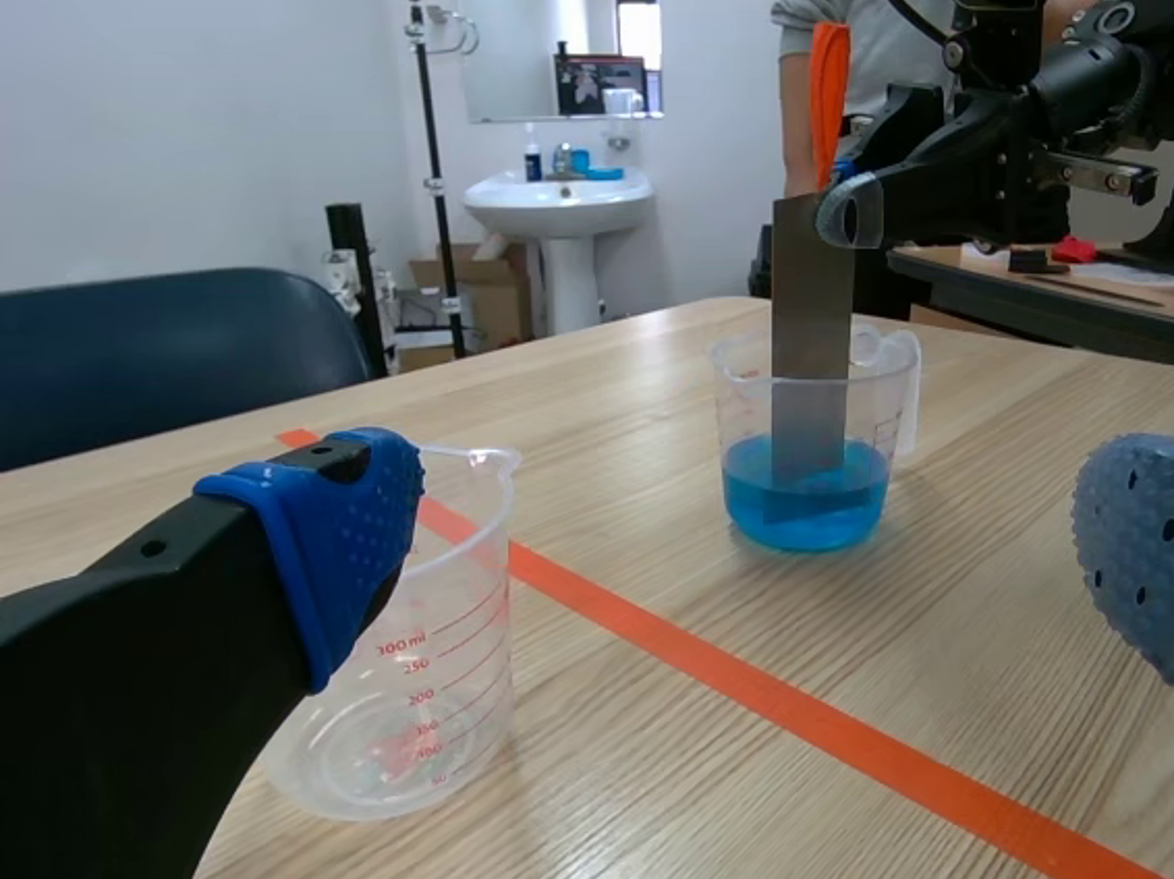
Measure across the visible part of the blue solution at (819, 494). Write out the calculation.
Physical size ≈ 7.4 cm
Opposite edges: (723, 490), (885, 498)
Apparent size = √((885 − 723)² + (498 − 490)²) = 162 px
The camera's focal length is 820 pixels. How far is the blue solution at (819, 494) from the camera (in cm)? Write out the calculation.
Depth = focal length × physical size / apparent size = 820 × 7.4 / 162 = 37.5 cm
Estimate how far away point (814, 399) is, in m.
0.329
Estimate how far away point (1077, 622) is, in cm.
32.1
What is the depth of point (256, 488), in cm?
8.1
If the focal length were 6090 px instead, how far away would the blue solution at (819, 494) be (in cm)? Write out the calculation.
Depth = focal length × physical size / apparent size = 6090 × 7.4 / 162 = 278.2 cm
